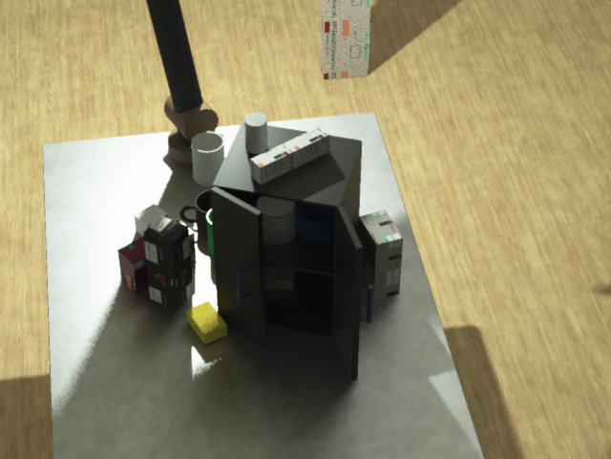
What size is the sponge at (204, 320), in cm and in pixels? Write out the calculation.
Actual size ≈ 9.3 cm
Opposite edges: (194, 306), (218, 339)
Apparent size = √((218 − 194)² + (339 − 306)²) = 41 px
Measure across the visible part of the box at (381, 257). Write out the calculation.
Actual size ≈ 19.6 cm
Opposite edges: (379, 211), (384, 297)
Apparent size = √((384 − 379)² + (297 − 211)²) = 86 px
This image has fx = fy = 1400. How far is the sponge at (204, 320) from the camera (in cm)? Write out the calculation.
Depth = focal length × actual size / apparent size = 1400 × 9.3 / 41 = 317.6 cm
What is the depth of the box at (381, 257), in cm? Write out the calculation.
Depth = focal length × actual size / apparent size = 1400 × 19.6 / 86 = 319.1 cm
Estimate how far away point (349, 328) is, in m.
2.865
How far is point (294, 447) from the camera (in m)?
2.820
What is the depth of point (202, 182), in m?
3.401
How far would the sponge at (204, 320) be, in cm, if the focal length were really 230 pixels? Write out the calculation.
Depth = focal length × actual size / apparent size = 230 × 9.3 / 41 = 52.2 cm
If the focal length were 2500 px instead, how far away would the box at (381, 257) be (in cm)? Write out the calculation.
Depth = focal length × actual size / apparent size = 2500 × 19.6 / 86 = 569.8 cm
